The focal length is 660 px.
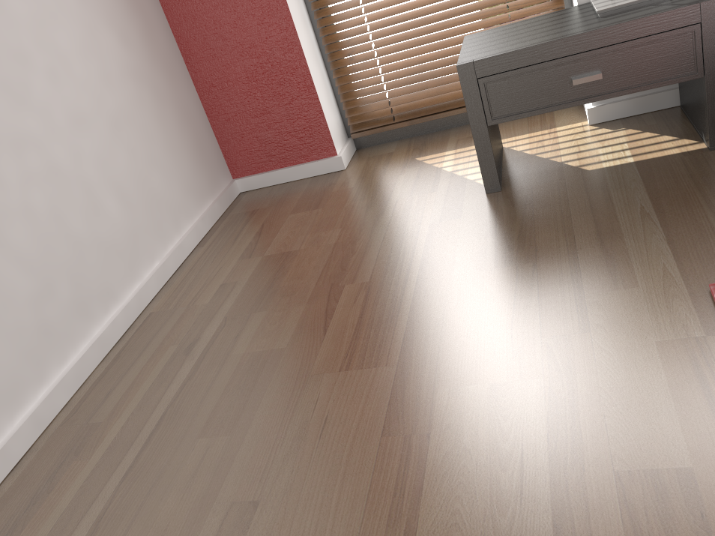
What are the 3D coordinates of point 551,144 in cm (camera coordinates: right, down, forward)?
(68, -43, 234)

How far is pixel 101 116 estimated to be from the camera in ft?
7.02

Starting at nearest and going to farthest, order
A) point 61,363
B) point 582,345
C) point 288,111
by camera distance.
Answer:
point 582,345 → point 61,363 → point 288,111

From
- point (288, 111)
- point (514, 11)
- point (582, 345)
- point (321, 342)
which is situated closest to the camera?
point (582, 345)

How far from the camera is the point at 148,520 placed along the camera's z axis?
1.30 m

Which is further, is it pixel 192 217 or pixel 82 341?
pixel 192 217

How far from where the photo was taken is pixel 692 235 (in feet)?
5.23

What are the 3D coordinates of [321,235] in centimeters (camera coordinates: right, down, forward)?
(-12, -11, 226)

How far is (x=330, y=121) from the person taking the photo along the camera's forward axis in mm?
2745

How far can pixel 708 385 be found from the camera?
118cm

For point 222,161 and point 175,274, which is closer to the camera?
point 175,274

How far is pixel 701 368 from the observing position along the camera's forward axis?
1.22 m

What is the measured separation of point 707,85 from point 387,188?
1065 millimetres

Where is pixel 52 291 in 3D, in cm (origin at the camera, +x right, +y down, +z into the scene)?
(-84, 7, 182)

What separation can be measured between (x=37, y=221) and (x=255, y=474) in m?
0.99

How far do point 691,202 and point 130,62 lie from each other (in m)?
1.86

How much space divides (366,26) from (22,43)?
51.6 inches

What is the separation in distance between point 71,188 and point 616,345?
1.55 meters

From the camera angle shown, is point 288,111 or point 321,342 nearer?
point 321,342

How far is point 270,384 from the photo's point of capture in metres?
1.58

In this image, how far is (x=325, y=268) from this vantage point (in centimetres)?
202

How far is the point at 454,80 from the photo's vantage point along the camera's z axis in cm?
269

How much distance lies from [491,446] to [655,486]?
0.91ft
